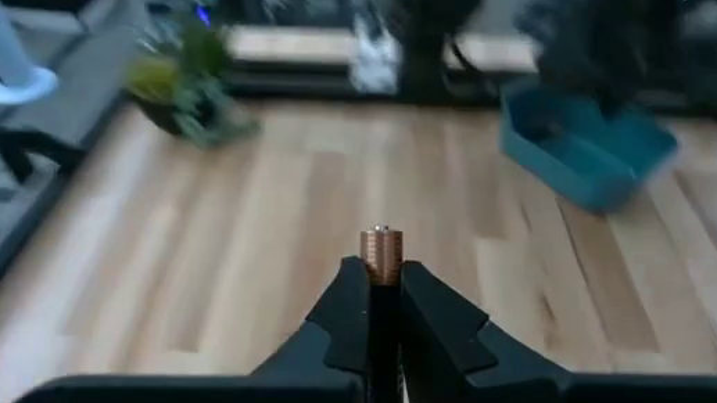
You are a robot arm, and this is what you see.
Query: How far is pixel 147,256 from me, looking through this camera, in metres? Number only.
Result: 0.40
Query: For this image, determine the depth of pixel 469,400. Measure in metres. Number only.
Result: 0.06
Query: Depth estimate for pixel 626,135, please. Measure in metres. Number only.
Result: 0.48
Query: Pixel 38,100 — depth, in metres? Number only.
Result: 2.07
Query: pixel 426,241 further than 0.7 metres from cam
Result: nope
